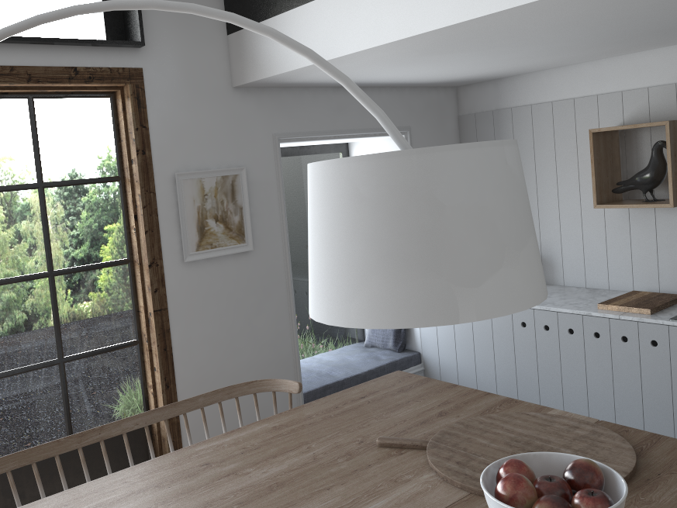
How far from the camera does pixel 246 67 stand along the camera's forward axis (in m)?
3.60

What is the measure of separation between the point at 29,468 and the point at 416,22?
270 centimetres

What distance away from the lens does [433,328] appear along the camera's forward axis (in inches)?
185

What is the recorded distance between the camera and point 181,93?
139 inches

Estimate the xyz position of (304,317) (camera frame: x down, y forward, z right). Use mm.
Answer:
(449, 4891, -242)

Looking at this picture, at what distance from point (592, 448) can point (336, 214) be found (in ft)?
4.40

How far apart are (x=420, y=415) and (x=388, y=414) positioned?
116 mm

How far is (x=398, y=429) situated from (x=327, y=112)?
2330 millimetres

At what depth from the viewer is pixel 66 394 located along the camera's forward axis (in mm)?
3371

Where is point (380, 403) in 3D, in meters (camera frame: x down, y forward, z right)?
(0.57, 2.66, 0.16)

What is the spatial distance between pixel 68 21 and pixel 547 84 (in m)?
2.90

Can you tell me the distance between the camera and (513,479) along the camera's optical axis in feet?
5.19

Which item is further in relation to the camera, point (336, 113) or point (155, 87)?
point (336, 113)

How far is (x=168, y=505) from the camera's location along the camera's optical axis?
1.98 meters

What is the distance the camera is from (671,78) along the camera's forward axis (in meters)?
3.82

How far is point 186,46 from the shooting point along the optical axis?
3.54m

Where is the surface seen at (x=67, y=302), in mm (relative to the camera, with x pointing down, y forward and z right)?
(242, 3358, -1338)

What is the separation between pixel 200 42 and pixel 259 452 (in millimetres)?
2265

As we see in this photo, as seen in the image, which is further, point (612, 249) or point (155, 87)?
point (612, 249)

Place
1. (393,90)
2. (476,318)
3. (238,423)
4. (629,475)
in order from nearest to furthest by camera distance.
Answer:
(476,318), (629,475), (238,423), (393,90)

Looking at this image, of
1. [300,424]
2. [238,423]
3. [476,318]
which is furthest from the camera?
[238,423]

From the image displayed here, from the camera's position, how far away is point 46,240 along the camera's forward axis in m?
3.27

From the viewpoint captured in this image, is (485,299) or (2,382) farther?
(2,382)
